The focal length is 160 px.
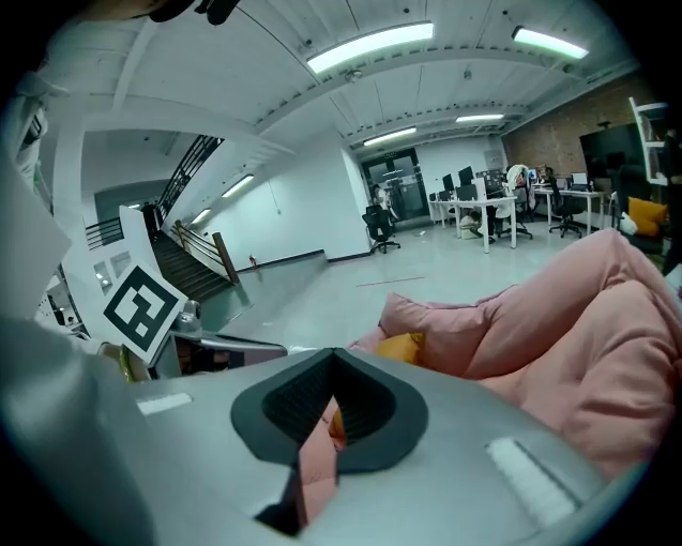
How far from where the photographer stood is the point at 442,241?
112.69 inches

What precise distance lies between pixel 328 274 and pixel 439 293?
2.002 meters

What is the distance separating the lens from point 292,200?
350.0 cm

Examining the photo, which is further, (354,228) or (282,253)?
(282,253)

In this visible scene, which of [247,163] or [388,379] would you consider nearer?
[388,379]

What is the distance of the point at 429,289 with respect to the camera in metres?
1.617

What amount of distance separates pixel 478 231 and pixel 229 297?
4.555 m

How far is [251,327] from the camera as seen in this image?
1829 millimetres

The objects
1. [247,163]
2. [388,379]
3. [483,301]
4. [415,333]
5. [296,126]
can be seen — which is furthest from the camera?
[247,163]

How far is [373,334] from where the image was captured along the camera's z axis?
2.150ft

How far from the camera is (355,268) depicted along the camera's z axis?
2.959m

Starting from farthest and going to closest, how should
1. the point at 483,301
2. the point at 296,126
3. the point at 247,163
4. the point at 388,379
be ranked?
the point at 247,163 > the point at 296,126 > the point at 483,301 > the point at 388,379

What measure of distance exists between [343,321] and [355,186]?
9.892 ft

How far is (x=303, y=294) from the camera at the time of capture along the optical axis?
2.475 m

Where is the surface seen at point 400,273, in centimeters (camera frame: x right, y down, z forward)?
(84.3, 0.9, 220.0)

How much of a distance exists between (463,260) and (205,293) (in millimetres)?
4687

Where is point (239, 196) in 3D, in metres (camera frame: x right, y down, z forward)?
(-2.870, -2.151, 3.866)

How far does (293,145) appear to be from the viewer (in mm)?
3007

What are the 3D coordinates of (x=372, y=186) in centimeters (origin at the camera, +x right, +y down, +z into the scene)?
(95.4, -264.3, 456.4)

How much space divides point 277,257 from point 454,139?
620.7 cm

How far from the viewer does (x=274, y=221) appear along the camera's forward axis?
383.3 cm

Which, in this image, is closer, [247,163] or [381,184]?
[247,163]

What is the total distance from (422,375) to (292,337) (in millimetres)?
1670
